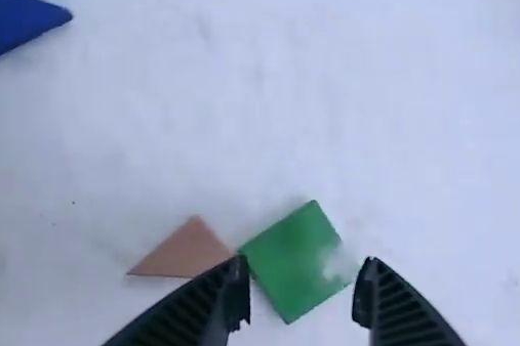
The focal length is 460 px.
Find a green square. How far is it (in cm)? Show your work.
Pixel: (294, 259)
Edges: (260, 288), (339, 235)
Apparent span = sqrt((339 - 260)**2 + (288 - 235)**2) = 95 px
True span ~ 3.6 cm
Depth = focal length * true span / apparent span = 460 * 3.6 / 95 = 17.4 cm
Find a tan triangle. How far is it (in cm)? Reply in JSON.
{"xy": [185, 249], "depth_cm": 17.6}
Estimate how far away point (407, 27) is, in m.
0.19
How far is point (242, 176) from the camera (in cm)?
18.3
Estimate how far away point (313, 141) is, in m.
0.19
